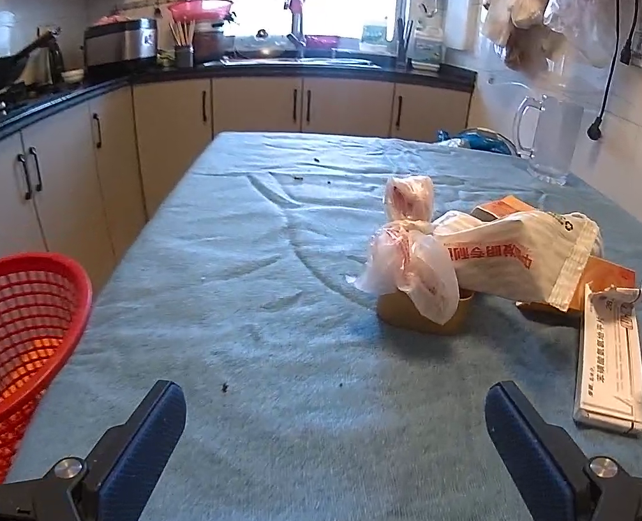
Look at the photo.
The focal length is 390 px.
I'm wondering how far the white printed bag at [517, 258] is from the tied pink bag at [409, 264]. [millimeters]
about 67 millimeters
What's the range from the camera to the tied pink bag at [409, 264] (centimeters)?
about 21.6 centimeters
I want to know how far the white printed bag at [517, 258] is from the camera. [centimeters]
about 21.0 centimeters
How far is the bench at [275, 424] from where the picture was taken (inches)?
about 7.3 inches
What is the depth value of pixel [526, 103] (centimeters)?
about 59.0 centimeters
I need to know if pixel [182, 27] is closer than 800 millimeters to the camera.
no
